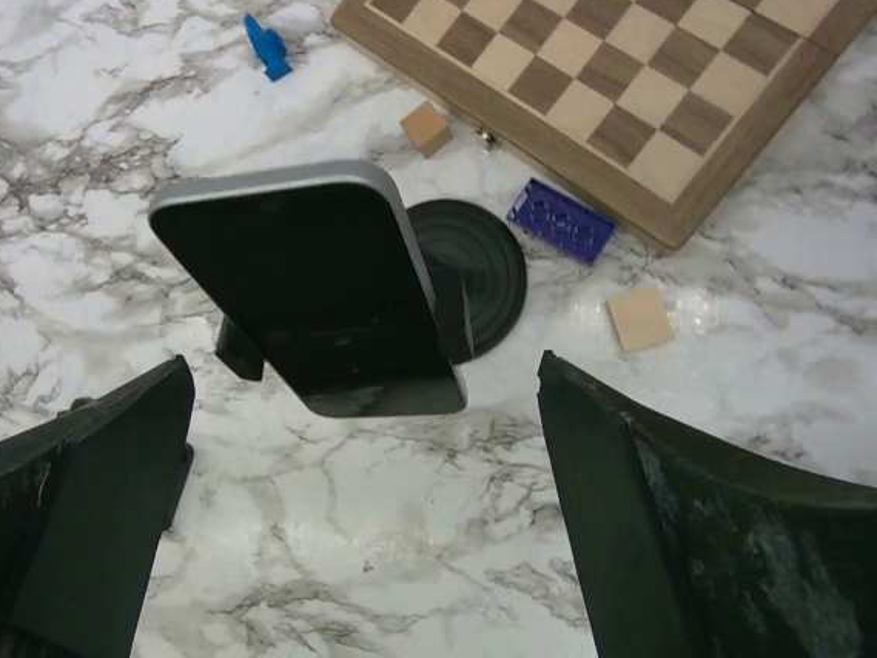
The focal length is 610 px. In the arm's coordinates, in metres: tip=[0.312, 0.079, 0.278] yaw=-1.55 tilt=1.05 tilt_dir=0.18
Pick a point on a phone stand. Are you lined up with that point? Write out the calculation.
Phone stand: at (484, 281)
Where the gripper would land if it went straight down: (432, 376)
Gap right in the image: about 0.001 m
Gap up in the image: about 0.064 m
Image right, in the arm's axes = (cos(yaw), sin(yaw)) = (cos(-1.55), sin(-1.55)) = (0.021, -1.000)
Image up, in the arm's axes = (-sin(yaw), cos(yaw)) = (1.000, 0.021)
Move = gap right * image right + gap up * image up = 0.001 * (0.021, -1.000) + 0.064 * (1.000, 0.021) = (0.064, 0.000) m
Target = tip + move = (0.312, 0.079) + (0.064, 0.000) = (0.376, 0.079) m
Distance to move = sqrt(0.064^2 + 0.000^2) = 0.064 m
Lined up (within 0.02 m)? 0.064 >= 0.02, so no
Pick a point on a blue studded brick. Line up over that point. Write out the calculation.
Blue studded brick: at (560, 219)
Where the gripper would land if it went straight down: (432, 376)
Gap right in the image: about 0.050 m
Gap up in the image: about 0.103 m
Image right, in the arm's axes = (cos(yaw), sin(yaw)) = (cos(-1.55), sin(-1.55)) = (0.021, -1.000)
Image up, in the arm's axes = (-sin(yaw), cos(yaw)) = (1.000, 0.021)
Move = gap right * image right + gap up * image up = 0.050 * (0.021, -1.000) + 0.103 * (1.000, 0.021) = (0.104, -0.048) m
Target = tip + move = (0.312, 0.079) + (0.104, -0.048) = (0.416, 0.031) m
Distance to move = sqrt(0.104^2 + (-0.048)^2) = 0.115 m
Lined up already (within 0.02 m)? 0.115 >= 0.02, so no
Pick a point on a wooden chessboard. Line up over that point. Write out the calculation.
Wooden chessboard: at (615, 42)
Where the gripper would land if it went straight down: (432, 376)
Gap right in the image: about 0.090 m
Gap up in the image: about 0.209 m
Image right, in the arm's axes = (cos(yaw), sin(yaw)) = (cos(-1.55), sin(-1.55)) = (0.021, -1.000)
Image up, in the arm's axes = (-sin(yaw), cos(yaw)) = (1.000, 0.021)
Move = gap right * image right + gap up * image up = 0.090 * (0.021, -1.000) + 0.209 * (1.000, 0.021) = (0.211, -0.086) m
Target = tip + move = (0.312, 0.079) + (0.211, -0.086) = (0.523, -0.007) m
Distance to move = sqrt(0.211^2 + (-0.086)^2) = 0.228 m
Lined up already (within 0.02 m)? 0.228 >= 0.02, so no
